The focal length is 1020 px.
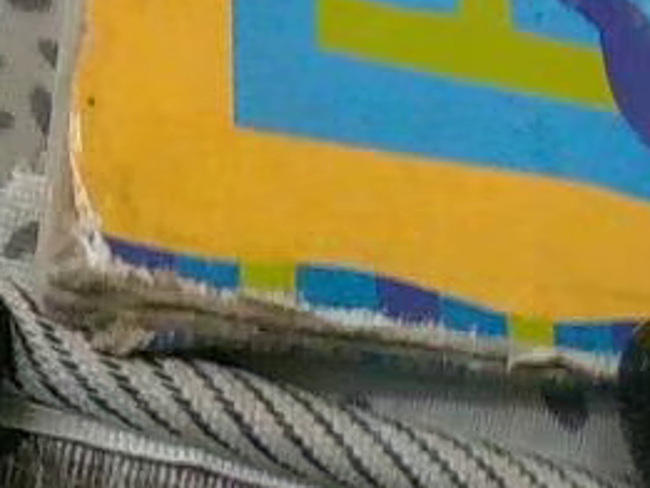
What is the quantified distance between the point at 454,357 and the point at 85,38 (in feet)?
0.155

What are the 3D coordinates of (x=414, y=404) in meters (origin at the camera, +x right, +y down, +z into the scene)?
(0.009, 0.017, 0.104)

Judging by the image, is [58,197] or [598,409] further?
[598,409]

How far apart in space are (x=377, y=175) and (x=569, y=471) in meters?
0.037

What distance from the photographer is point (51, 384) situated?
92 millimetres

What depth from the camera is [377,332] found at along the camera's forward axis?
0.317 feet

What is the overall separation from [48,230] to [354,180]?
3.0 centimetres

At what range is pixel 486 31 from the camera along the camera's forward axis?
0.377ft

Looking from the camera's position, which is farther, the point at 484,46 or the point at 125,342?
the point at 484,46

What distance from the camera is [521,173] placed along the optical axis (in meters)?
0.110

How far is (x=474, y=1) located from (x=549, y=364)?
42mm

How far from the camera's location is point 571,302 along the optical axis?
0.107m

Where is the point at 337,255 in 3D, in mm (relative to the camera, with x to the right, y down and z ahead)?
(1, 1, 97)

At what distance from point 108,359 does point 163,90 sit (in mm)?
26

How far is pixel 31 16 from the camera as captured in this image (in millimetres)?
112

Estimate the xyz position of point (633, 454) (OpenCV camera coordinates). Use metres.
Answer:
(0.031, 0.021, 0.103)

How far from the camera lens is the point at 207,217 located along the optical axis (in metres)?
0.093

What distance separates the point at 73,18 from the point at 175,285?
2.8 centimetres

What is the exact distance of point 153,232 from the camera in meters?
0.091

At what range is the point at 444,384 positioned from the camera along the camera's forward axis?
4.15 inches
